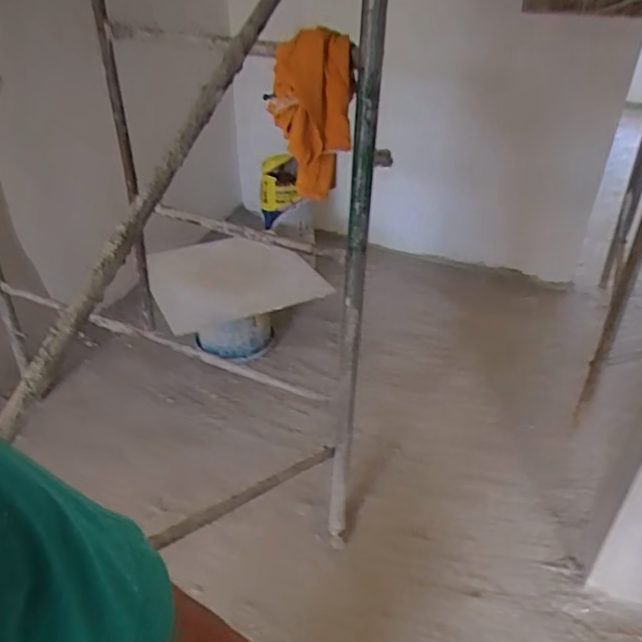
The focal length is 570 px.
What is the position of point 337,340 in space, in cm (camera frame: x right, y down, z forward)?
(7.0, 8.3, 243.4)

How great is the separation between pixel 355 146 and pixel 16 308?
1460 mm

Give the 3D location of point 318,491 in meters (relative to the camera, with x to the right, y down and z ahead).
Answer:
(-0.008, 0.538, 1.789)

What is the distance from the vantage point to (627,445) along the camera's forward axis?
5.976 ft

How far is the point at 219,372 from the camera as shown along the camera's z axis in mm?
2280

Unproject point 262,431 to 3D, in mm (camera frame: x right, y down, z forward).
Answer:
(-205, 389, 1998)

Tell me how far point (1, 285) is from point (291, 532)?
1.264m

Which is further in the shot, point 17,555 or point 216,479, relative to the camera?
point 216,479

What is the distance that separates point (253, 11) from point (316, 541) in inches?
54.32

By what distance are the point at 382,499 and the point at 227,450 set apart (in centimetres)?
57.6

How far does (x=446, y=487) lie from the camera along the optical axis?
1.831 m

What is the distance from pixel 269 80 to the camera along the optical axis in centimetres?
102.2

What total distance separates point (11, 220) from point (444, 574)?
1921 mm

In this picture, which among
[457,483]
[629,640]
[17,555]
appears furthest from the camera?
[457,483]

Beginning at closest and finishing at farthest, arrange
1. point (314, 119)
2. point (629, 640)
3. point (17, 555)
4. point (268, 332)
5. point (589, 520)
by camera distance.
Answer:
point (17, 555) → point (314, 119) → point (629, 640) → point (589, 520) → point (268, 332)

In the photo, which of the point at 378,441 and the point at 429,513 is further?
the point at 378,441

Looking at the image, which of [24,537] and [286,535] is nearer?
[24,537]

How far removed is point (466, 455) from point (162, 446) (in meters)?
1.095

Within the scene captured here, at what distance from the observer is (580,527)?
1.674 metres

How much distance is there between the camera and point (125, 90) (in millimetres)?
1300

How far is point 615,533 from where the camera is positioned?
1386 millimetres

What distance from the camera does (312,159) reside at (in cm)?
105.5

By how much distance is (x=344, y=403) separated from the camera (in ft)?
4.749
